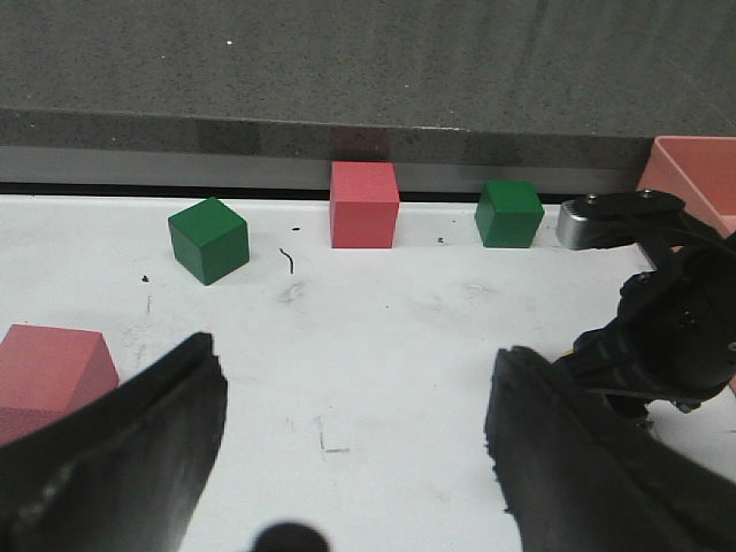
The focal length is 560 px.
Operator: Tell me the width of the red cube at <363, 190> in the real world. (Unit: meters) Digits only.
Robot: 0.061
Operator: Along the viewing direction, how far away is the red cube at <363, 190>, in meters? Digits only.
Robot: 0.517
